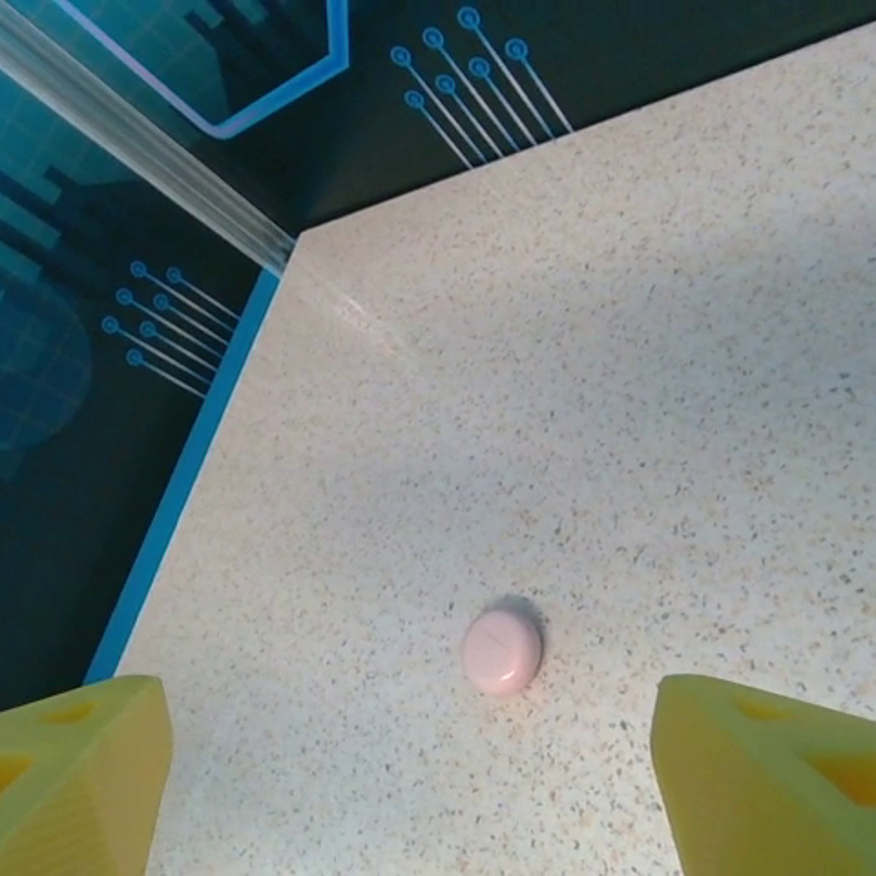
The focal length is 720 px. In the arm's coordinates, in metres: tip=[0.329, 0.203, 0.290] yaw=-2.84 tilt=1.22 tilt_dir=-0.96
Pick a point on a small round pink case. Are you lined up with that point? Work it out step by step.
Small round pink case: at (504, 652)
Spot straight below the gripper: right of the picture
Error right in the picture ≈ -0.142 m
Error up in the picture ≈ 0.118 m
Picture right, in the arm's axes = (cos(yaw), sin(yaw)) = (cos(-2.84), sin(-2.84)) = (-0.955, -0.297)
Picture up, in the arm's axes = (-sin(yaw), cos(yaw)) = (0.297, -0.955)
Move = error right · picture right + error up · picture up = -0.142 · (-0.955, -0.297) + 0.118 · (0.297, -0.955) = (0.171, -0.071) m
Goal = tip + move = (0.329, 0.203) + (0.171, -0.071) = (0.500, 0.132) m
Length of the move = √(0.171² + (-0.071)²) = 0.185 m
Lined up (within 0.02 m)? 0.185 ≥ 0.02, so no
